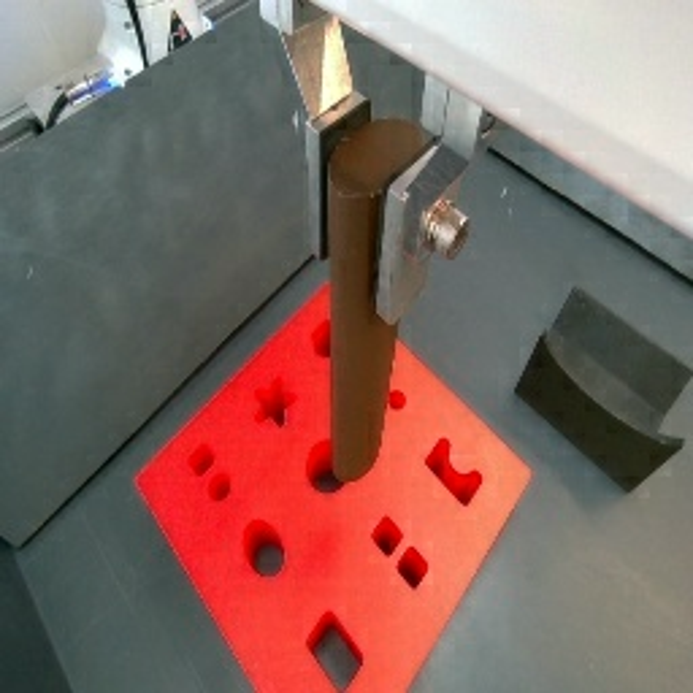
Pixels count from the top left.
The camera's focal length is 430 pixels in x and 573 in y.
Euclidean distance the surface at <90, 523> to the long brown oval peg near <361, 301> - 14.1 in.
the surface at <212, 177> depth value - 17.3 in.
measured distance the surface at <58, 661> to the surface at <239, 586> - 6.4 in.
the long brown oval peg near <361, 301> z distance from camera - 5.6 in.
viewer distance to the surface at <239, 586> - 12.1 in.
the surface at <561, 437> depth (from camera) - 16.0 in.
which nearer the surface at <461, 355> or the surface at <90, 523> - The surface at <90, 523>.
